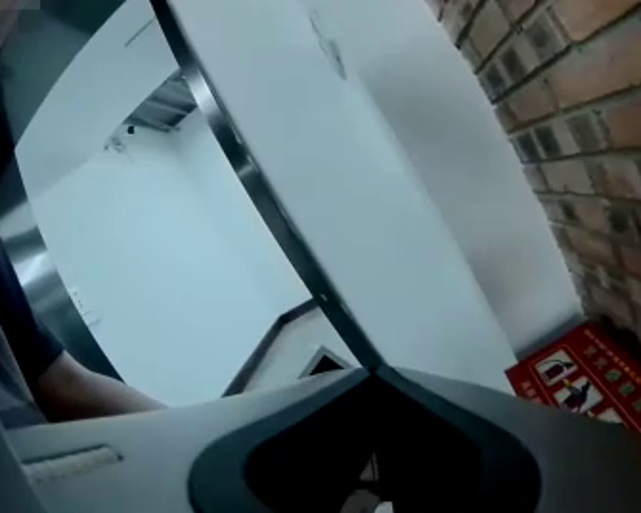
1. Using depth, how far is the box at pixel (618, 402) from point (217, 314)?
3.441 m
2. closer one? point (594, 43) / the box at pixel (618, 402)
point (594, 43)
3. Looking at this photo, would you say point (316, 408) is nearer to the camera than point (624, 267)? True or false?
true
